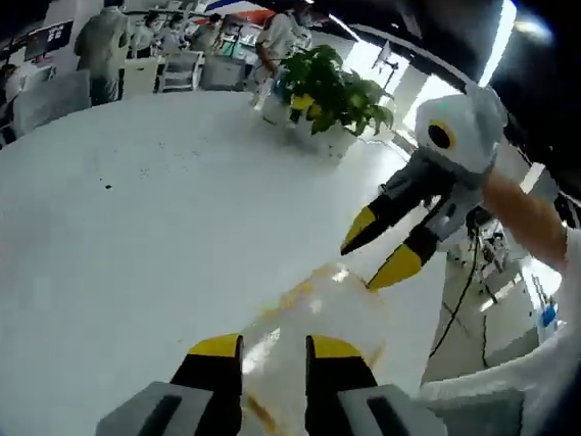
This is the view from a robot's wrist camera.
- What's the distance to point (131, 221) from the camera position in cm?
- Point (131, 221) sits 26 centimeters from the camera.
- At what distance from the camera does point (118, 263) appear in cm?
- The estimated depth of point (118, 263) from the camera is 21 centimeters.
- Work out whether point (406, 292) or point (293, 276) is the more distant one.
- Comparing point (406, 292) with point (293, 276), the object at greater depth is point (406, 292).
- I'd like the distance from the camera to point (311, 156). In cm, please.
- Looking through the camera, point (311, 156) is about 63 centimeters away.
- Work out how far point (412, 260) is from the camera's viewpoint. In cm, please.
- The camera depth at point (412, 260) is 15 centimeters.
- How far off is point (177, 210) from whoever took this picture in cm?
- The camera is separated from point (177, 210) by 31 centimeters.
